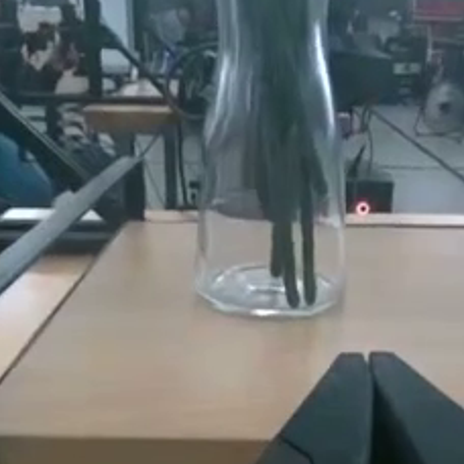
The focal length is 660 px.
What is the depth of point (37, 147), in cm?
68.2
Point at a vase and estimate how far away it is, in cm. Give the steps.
Location: (269, 239)
Edge pixels: (208, 114), (332, 114)
Span in pixels = 332 − 208 = 124 px
Real span ≈ 4.3 cm
Depth = focal length × real span / span in pixels = 660 × 4.3 / 124 = 22.9 cm
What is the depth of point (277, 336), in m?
0.218
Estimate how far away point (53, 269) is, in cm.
69.1
